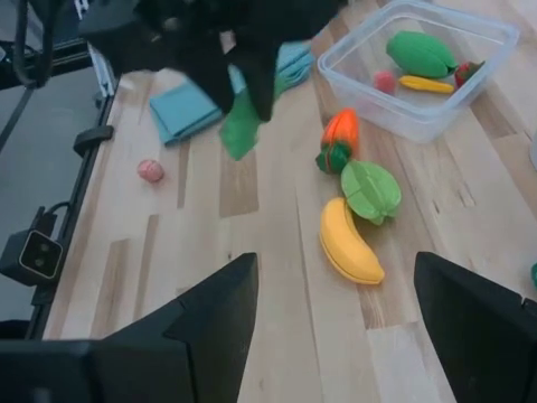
In a y-up frame laid over the photo, is the y component of the offset vector from the banana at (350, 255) toward the green fruit at (417, 50) positive or negative?

Positive.

Which side should I shove the banana from, left or right, so it slides out of the frame across the more distant side edge?

Right.

